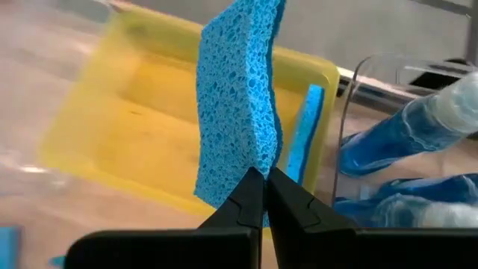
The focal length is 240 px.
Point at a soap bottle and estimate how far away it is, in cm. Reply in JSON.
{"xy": [435, 120], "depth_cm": 15.0}
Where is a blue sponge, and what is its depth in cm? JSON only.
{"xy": [240, 123], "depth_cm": 11.1}
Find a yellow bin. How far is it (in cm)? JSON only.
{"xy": [122, 141], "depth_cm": 29.0}
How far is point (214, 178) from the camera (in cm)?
12.7
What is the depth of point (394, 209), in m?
0.209
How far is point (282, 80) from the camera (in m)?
0.299
